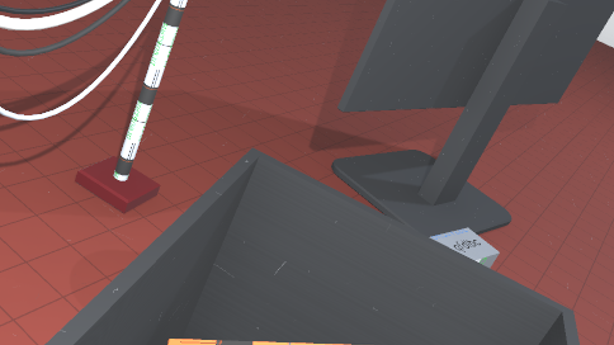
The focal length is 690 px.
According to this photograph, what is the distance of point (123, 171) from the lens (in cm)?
60.7

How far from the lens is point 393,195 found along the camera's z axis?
832mm

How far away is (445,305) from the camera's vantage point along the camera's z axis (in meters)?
0.40

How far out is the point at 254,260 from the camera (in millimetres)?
427

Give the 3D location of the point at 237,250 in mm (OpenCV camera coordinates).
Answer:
(-43, 48, 428)

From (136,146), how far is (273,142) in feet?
0.91

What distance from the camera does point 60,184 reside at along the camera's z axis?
1.950 ft

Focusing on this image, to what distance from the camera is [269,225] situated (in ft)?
1.36

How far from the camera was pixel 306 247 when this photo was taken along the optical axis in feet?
1.36

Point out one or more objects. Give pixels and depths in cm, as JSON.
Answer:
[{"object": "monitor", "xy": [487, 4], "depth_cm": 70.9}]

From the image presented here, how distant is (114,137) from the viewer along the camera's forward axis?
0.70 meters

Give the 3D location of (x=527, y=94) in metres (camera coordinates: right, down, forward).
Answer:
(0.290, -0.104, 0.929)
